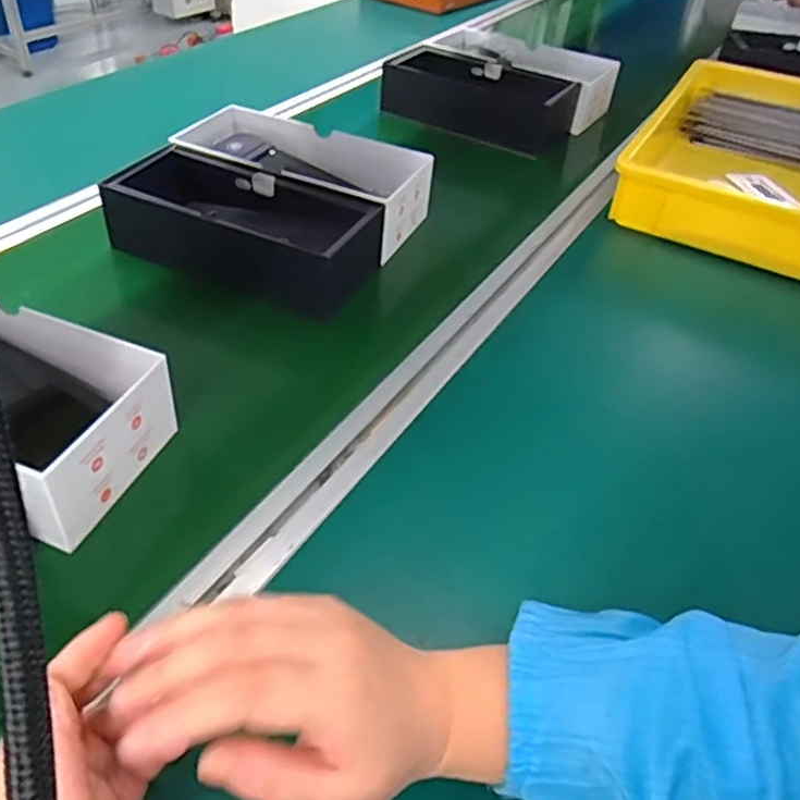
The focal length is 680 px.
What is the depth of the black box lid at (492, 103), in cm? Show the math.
Opposite edges: (382, 75), (571, 125)
True size: about 27.9 cm
Size in pixels = sqrt((571 - 382)^2 + (125 - 75)^2) = 196 px
Depth = focal length * true size / size in pixels = 680 * 27.9 / 196 = 96.8 cm
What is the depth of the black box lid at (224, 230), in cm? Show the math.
Opposite edges: (98, 188), (379, 268)
True size: about 28.6 cm
Size in pixels = sqrt((379 - 98)^2 + (268 - 188)^2) = 292 px
Depth = focal length * true size / size in pixels = 680 * 28.6 / 292 = 66.6 cm
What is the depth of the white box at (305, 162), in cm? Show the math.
Opposite edges: (226, 107), (424, 221)
True size: about 25.1 cm
Size in pixels = sqrt((424 - 226)^2 + (221 - 107)^2) = 228 px
Depth = focal length * true size / size in pixels = 680 * 25.1 / 228 = 74.9 cm
